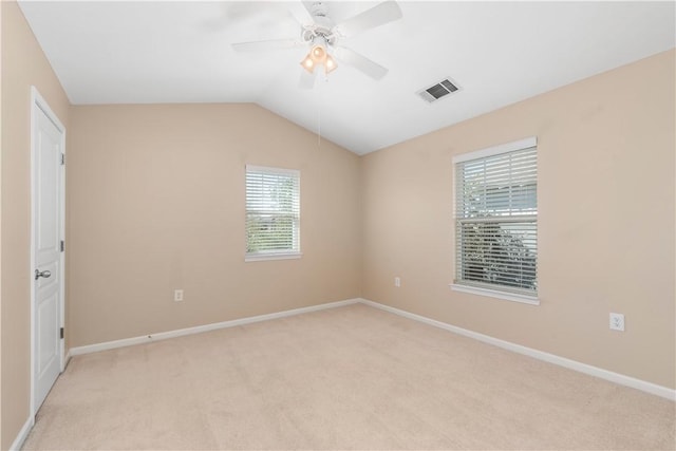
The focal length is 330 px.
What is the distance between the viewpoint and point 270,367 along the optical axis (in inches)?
114

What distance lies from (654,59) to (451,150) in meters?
1.76

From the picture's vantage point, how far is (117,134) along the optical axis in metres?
3.45

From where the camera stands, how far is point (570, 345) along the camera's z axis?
2803 mm

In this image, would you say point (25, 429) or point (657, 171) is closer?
point (25, 429)

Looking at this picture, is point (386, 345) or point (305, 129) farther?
point (305, 129)

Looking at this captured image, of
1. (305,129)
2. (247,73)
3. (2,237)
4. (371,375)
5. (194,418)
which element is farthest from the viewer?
(305,129)

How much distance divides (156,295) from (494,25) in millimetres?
4004

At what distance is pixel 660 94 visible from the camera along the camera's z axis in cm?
235

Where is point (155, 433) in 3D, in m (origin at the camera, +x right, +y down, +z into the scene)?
(-1.07, 1.22, 1.96)

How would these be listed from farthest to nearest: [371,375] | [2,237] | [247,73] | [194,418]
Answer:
1. [247,73]
2. [371,375]
3. [194,418]
4. [2,237]

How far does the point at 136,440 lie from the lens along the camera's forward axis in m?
1.89

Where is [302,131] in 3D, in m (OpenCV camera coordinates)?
(-0.50, -1.32, 4.70)

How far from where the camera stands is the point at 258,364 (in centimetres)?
294

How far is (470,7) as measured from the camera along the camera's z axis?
7.43 feet

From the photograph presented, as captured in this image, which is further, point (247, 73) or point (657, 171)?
point (247, 73)

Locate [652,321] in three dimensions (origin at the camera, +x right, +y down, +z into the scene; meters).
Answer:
(2.26, 0.69, 2.39)

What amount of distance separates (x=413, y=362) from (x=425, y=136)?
266 cm

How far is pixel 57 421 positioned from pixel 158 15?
2.70 m

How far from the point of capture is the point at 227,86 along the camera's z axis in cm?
354

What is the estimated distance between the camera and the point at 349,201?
16.9 feet

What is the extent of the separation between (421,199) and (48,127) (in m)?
3.67

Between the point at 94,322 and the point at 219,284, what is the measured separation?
48.8 inches
